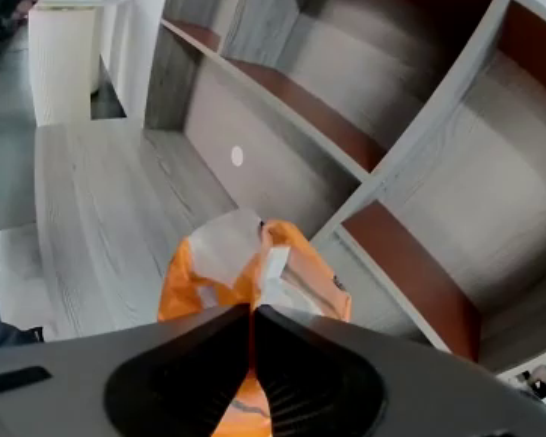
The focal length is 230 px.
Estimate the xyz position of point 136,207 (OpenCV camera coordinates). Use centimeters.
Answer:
(-30.1, -2.1, 45.3)

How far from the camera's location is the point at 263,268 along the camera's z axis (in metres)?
0.12

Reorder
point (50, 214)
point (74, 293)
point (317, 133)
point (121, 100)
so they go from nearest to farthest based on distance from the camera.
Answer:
point (317, 133)
point (74, 293)
point (50, 214)
point (121, 100)

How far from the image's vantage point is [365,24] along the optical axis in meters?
0.26

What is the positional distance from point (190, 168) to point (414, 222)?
1.825ft

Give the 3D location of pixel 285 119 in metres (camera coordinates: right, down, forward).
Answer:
(0.027, -0.193, 0.419)

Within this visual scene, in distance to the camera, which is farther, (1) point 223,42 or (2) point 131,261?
(2) point 131,261

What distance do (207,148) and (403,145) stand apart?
56.3 centimetres

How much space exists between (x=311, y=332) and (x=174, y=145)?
0.70m

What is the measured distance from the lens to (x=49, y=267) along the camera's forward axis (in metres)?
0.29

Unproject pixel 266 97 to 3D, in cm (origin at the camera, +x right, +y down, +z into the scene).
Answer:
(-0.7, -15.8, 27.2)

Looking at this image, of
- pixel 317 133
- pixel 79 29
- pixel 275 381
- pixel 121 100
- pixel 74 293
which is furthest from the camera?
pixel 121 100

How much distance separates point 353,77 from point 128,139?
24.16 inches

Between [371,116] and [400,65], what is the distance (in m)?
0.09

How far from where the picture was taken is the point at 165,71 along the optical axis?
0.52 metres

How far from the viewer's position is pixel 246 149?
0.52 m

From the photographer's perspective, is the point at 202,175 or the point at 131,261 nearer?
the point at 131,261

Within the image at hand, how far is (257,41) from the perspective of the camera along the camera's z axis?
1.066ft

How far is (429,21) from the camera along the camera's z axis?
207mm

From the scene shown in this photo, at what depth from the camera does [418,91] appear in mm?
254

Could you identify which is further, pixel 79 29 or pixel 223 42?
pixel 79 29

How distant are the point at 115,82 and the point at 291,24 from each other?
1.68 m

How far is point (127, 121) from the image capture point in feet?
2.03
